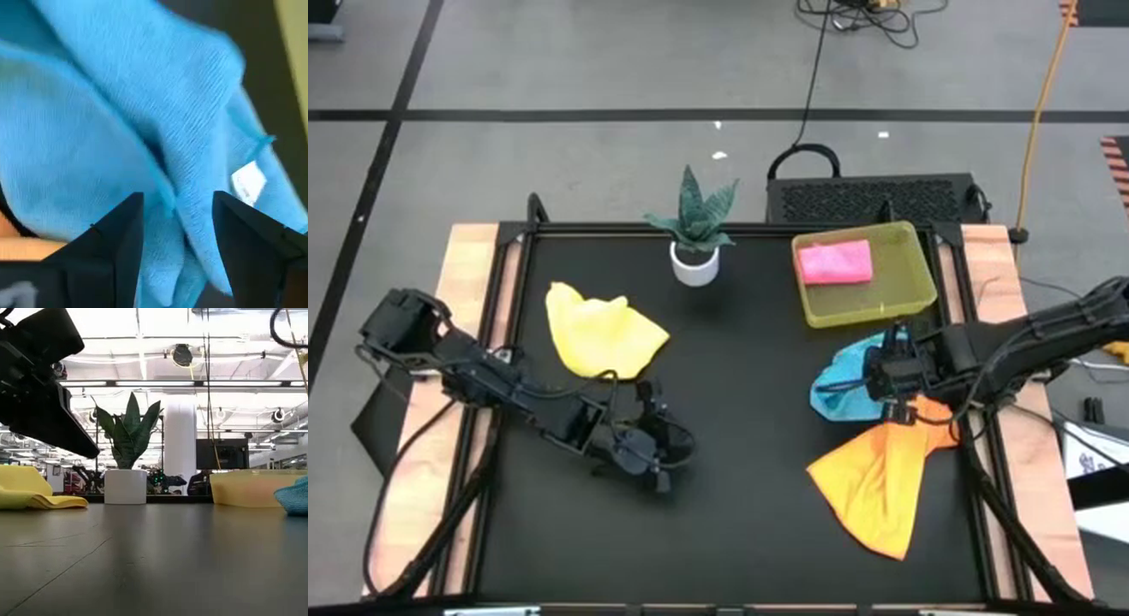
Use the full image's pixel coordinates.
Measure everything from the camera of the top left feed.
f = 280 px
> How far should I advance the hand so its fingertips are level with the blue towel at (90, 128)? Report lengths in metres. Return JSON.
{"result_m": 0.039}
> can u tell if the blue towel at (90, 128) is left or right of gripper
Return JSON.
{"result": "left"}
